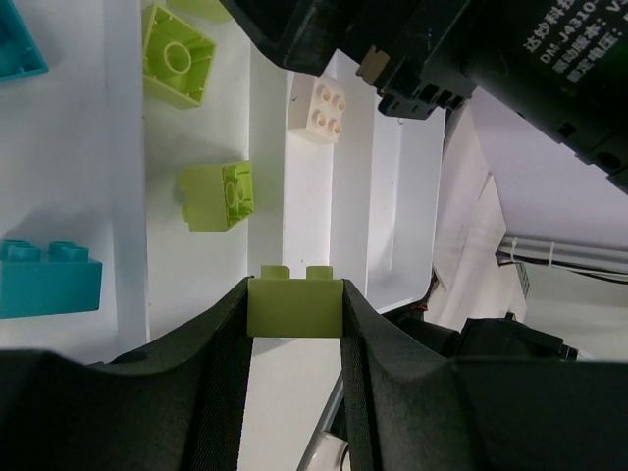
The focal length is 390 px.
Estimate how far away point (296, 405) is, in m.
0.300
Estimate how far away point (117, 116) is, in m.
0.166
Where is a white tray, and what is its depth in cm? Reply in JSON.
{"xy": [265, 147], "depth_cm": 22.3}
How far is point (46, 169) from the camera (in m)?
0.157
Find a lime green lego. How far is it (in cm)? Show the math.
Position in the image: (294, 306)
Endpoints: (294, 336), (296, 279)
Size in pixels = sqrt((296 - 294)^2 + (336 - 279)^2) = 57 px
Real size ≈ 1.9 cm
Distance from the camera = focal length * real size / size in pixels = 390 * 1.9 / 57 = 13.0 cm
